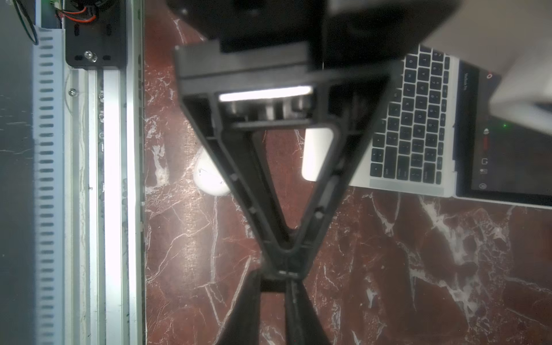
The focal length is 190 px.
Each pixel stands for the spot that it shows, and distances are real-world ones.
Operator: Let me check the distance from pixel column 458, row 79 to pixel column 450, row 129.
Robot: about 6.7 centimeters
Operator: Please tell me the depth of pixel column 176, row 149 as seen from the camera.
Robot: about 26.7 centimeters
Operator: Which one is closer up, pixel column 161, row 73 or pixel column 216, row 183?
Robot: pixel column 216, row 183
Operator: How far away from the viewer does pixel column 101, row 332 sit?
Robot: about 25.4 centimeters
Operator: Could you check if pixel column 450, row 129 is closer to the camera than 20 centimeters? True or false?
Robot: false
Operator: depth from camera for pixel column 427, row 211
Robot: about 27.5 centimeters
